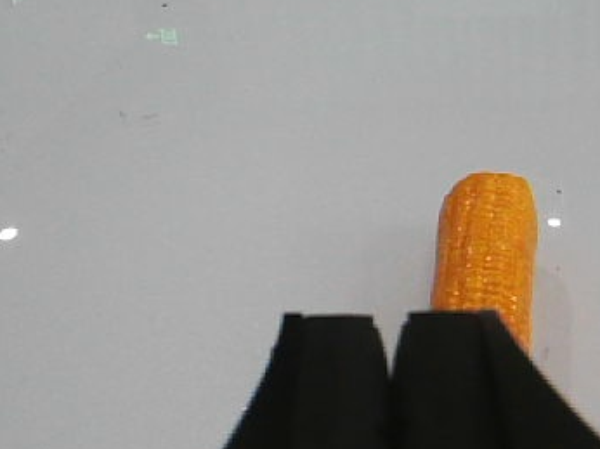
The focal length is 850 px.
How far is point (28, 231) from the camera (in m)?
0.456
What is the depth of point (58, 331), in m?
0.383
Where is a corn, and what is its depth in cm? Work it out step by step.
Position in the image: (489, 245)
Edge pixels: (437, 258), (534, 263)
Span in pixels = √((534 - 437)² + (263 - 258)²) = 97 px
Actual span ≈ 3.9 cm
Depth = focal length · actual span / span in pixels = 850 · 3.9 / 97 = 34.2 cm
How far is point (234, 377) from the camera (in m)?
0.350
